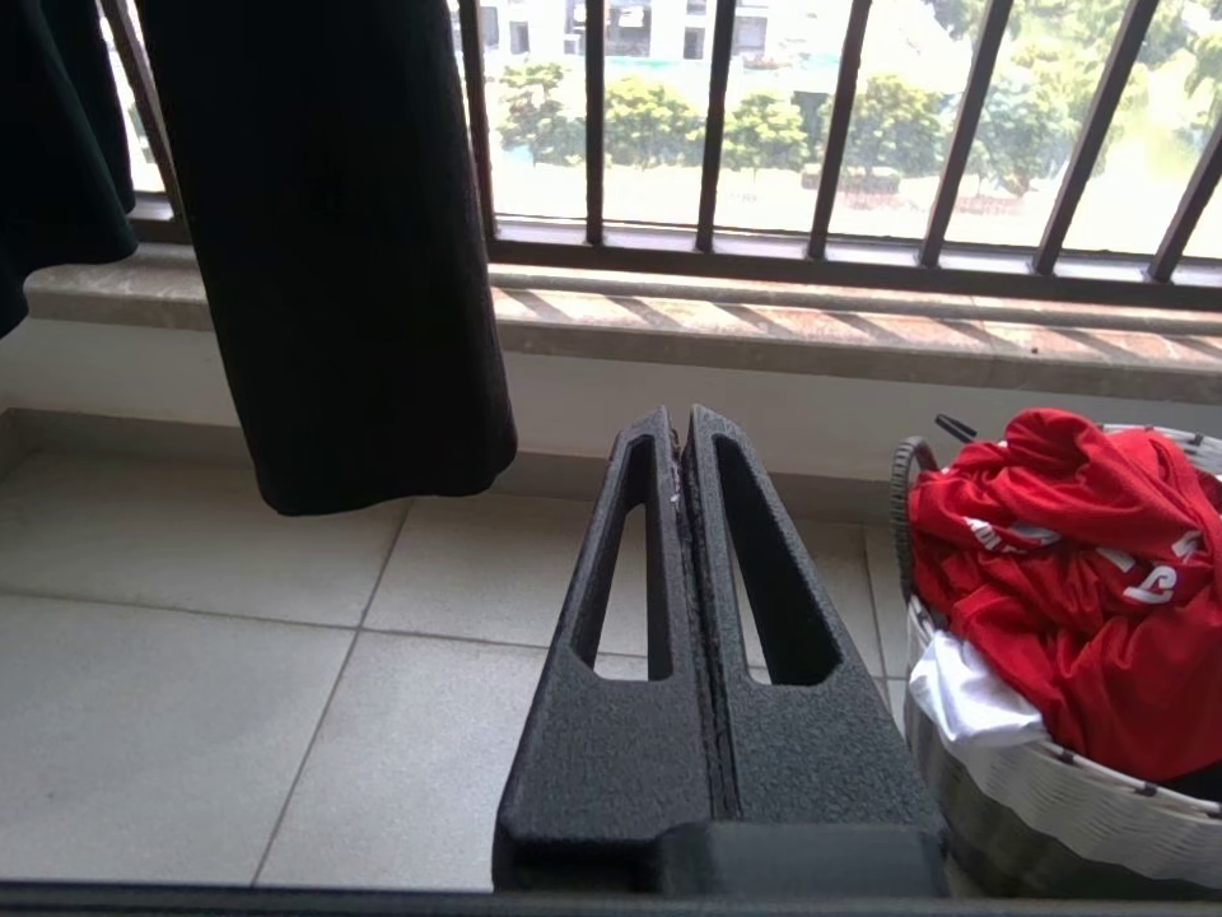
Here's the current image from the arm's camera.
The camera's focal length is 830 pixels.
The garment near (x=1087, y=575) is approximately 6.2 inches in width.
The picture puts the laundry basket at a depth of 20.9 inches.
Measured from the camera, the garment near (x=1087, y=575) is 19.4 inches away.
